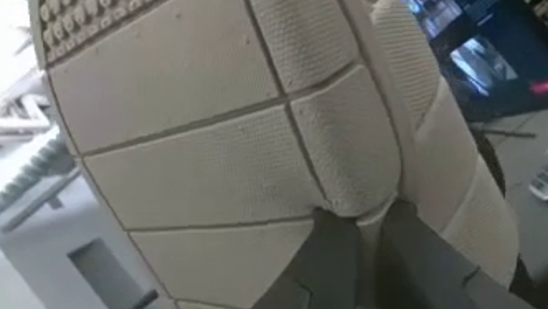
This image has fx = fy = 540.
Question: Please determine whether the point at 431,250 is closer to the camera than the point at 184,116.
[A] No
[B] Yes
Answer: B

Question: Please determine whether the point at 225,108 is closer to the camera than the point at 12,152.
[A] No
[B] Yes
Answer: B

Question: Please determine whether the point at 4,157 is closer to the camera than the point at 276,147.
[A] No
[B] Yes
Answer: A

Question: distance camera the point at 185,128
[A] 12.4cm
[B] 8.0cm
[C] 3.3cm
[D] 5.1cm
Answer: A

